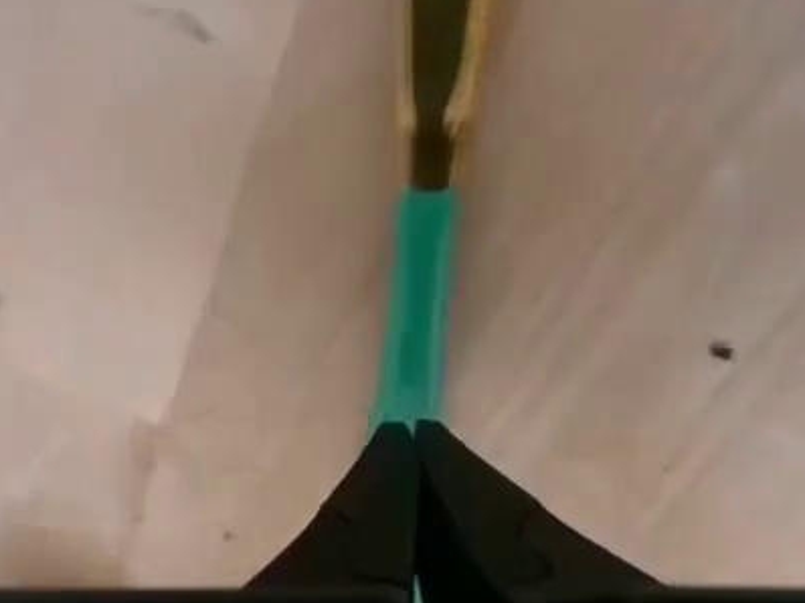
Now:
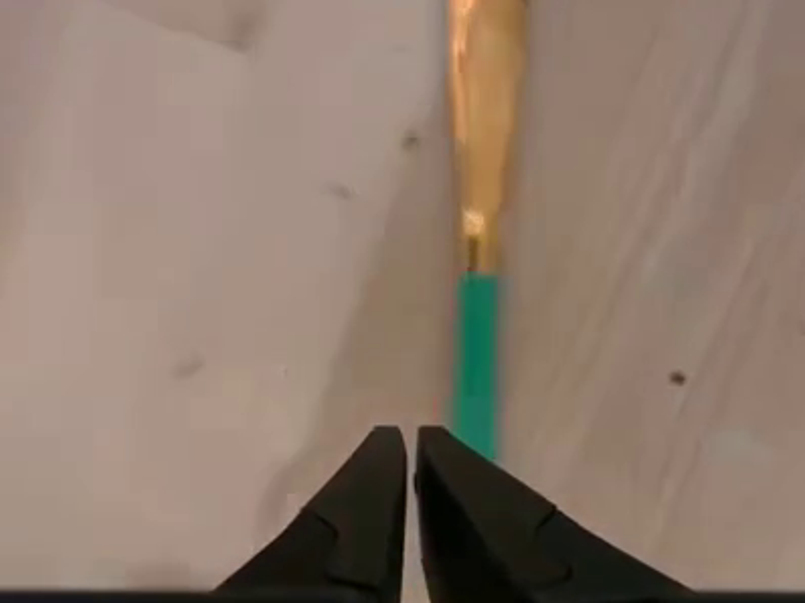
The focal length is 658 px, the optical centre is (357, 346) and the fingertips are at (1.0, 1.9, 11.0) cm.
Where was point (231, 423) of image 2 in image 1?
[66, 377]
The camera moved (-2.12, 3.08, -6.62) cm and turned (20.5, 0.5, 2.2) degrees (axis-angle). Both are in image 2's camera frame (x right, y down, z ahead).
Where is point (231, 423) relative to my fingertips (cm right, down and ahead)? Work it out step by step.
Same point in image 1: (66, 377)
Lens distortion: small
Without the rotation = (66, 377) rotated by (-20.5, -0.5, -2.2) degrees = (39, 642)
Shift in y = 642 - 423 = 219 px
Pixels from centre = 642 - 346 = 296 px
Depth = (focal length * move down - pixels from centre * move ahead) / shift = (658 * 3.08 - 296 * (-6.62)) / 219 = (2026.64 - (-1959.52)) / 219 = 3986.16 / 219 = 18.2 cm
Right of the camera = (x - centre x) * depth / focal length = (231 - 357) * 18.2 / 658 = -3.5 cm
Down from the camera = (y - centre y) * depth / focal length = (423 - 346) * 18.2 / 658 = 2.1 cm
From the fingertips = (right, down, depth) - fingertips = (-3.5, 2.1, 18.2) - (1.0, 1.9, 11.0) = (-4.5, 0.2, 7.2) cm
If I closed now, would that point be between the fingertips? no
